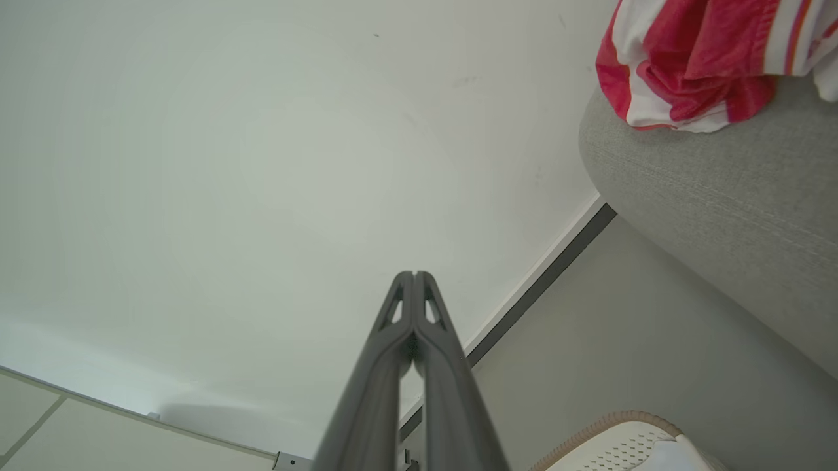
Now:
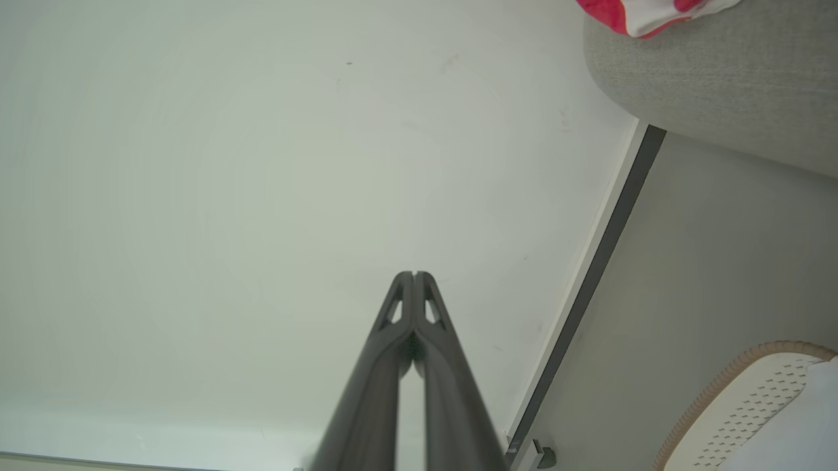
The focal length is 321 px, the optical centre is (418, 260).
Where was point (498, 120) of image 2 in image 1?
[487, 148]
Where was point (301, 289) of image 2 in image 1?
[237, 229]
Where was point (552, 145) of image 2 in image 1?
[523, 190]
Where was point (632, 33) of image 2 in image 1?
[630, 121]
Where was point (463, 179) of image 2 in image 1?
[438, 187]
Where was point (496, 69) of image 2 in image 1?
[504, 103]
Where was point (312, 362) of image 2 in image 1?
[218, 308]
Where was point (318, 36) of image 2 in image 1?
out of view
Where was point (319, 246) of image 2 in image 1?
[274, 194]
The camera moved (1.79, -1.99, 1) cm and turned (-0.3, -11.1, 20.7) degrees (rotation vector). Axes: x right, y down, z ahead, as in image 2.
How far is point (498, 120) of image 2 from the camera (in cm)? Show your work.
Same point in image 1: (487, 148)
Lens distortion: small
With the camera's turn undone = (487, 148) rotated by (0.3, 11.1, -20.7) degrees = (506, 111)
Disparity in y = 111 − 120 = -9 px, too small to triangulate
Estimated depth ≈ 56.3 cm
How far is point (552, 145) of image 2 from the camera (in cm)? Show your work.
Same point in image 1: (523, 190)
Lens distortion: small
With the camera's turn undone = (523, 190) rotated by (0.3, 11.1, -20.7) degrees = (560, 136)
Disparity in y = 136 − 145 = -9 px, too small to triangulate
Estimated depth ≈ 59.0 cm
